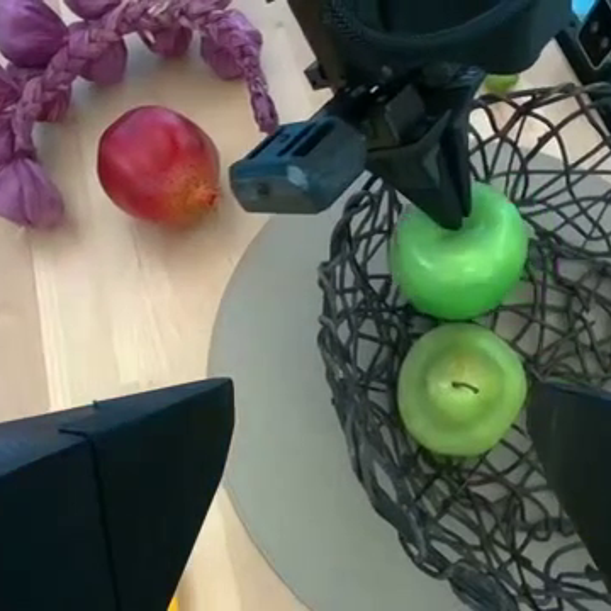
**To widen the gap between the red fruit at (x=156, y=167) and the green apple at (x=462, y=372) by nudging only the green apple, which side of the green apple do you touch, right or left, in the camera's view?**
left

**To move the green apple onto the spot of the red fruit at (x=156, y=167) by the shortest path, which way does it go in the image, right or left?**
left

